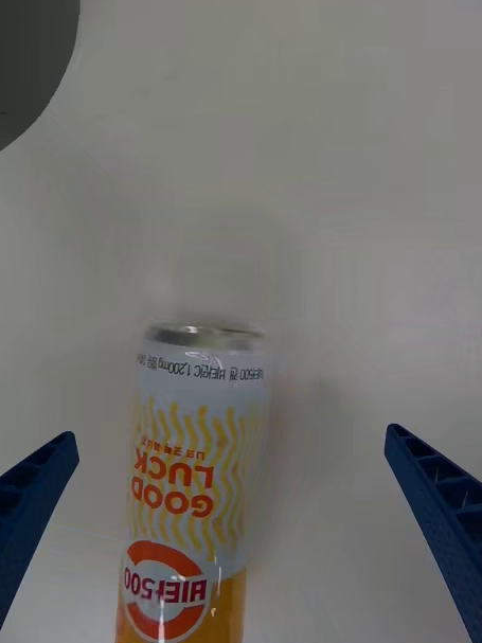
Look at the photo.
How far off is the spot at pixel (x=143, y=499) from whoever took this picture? 0.145 metres
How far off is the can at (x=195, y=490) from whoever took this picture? 0.142 metres
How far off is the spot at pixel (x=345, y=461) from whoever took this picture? 0.179 metres
